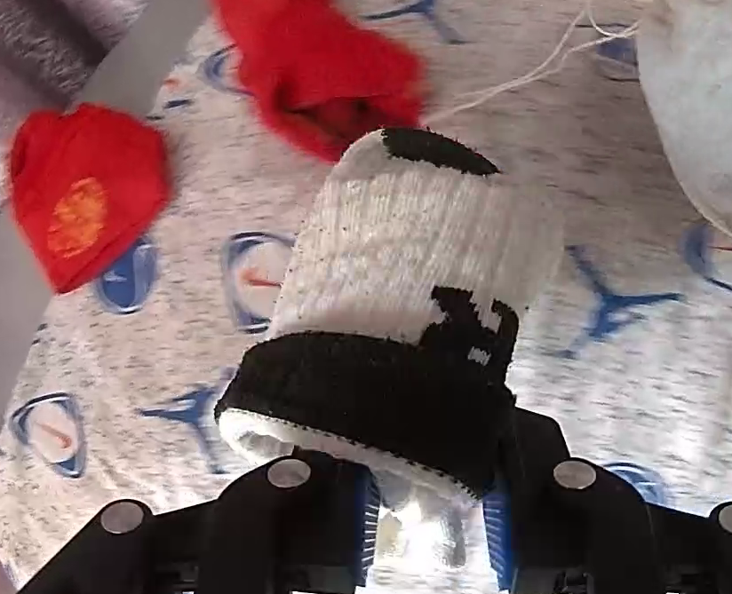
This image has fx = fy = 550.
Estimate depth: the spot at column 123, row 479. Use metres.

0.212 m

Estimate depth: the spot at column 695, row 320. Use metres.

0.170 m

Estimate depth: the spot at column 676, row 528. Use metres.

0.066 m

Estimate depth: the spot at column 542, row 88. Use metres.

0.195 m

